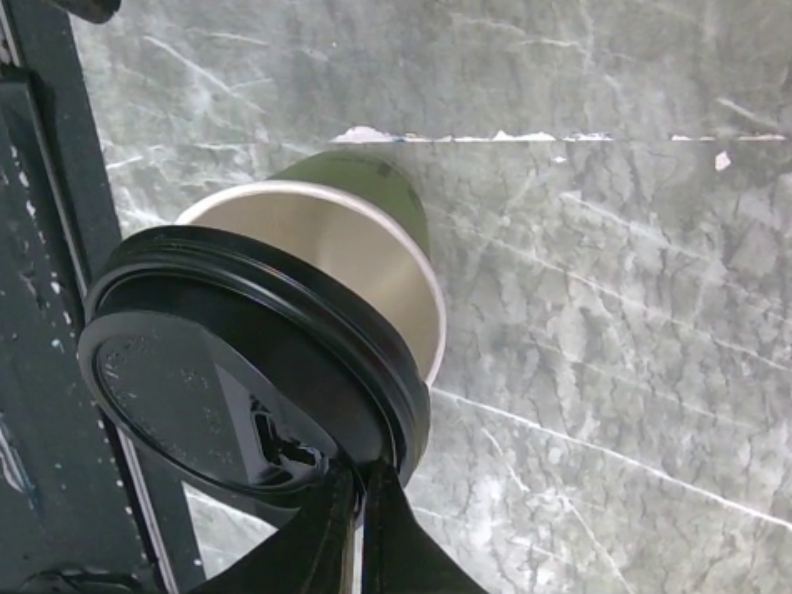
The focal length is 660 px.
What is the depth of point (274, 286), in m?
0.132
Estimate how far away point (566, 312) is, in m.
0.292
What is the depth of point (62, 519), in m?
0.401
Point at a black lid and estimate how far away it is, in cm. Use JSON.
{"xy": [229, 354], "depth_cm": 13.2}
